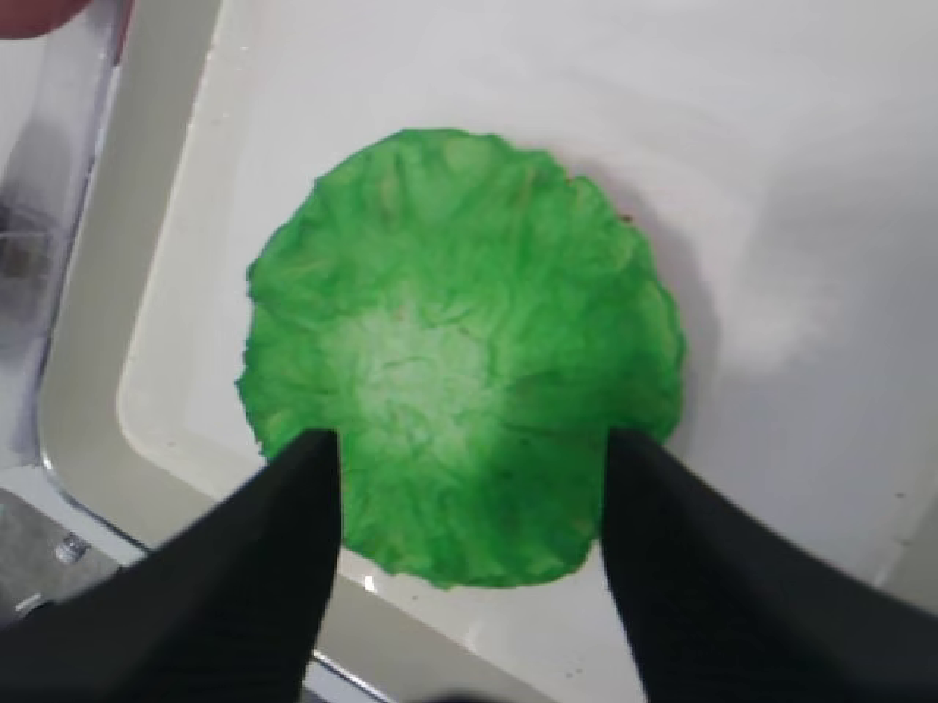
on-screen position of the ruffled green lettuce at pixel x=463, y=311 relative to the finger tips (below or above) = above
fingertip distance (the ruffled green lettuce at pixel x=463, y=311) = 7.0 centimetres
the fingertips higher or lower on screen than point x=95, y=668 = higher
